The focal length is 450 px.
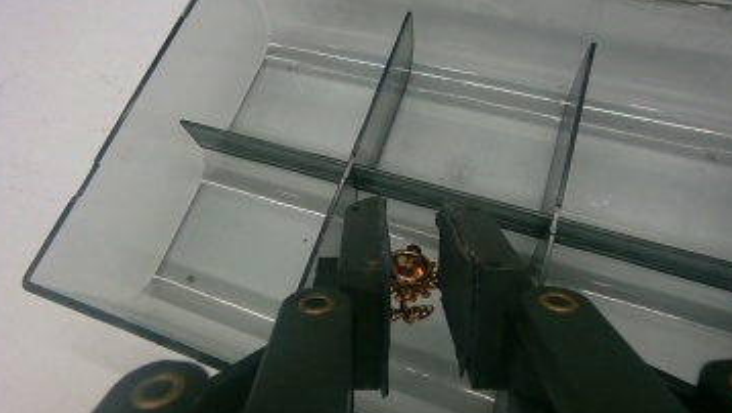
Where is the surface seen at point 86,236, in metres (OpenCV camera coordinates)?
(-0.077, 0.008, 0.124)

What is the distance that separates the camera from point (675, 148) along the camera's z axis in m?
0.140

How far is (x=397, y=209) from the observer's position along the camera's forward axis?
146 mm

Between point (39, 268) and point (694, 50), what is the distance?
0.190 meters

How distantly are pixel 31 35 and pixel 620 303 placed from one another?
0.269 meters

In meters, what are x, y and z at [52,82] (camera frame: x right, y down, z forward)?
(-0.138, -0.055, 0.197)

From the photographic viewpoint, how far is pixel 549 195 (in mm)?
134

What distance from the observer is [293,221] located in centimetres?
15.1

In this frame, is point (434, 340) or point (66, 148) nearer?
point (434, 340)

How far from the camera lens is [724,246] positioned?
12.8 cm

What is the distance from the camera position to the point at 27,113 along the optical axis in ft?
0.630

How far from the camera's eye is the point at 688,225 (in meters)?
0.131

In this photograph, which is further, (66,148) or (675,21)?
(66,148)

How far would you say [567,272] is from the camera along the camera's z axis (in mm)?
132

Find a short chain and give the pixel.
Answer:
(412,274)

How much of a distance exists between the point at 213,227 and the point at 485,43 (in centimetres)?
11.7

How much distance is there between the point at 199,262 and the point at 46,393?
0.205ft

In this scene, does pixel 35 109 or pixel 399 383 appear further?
pixel 35 109
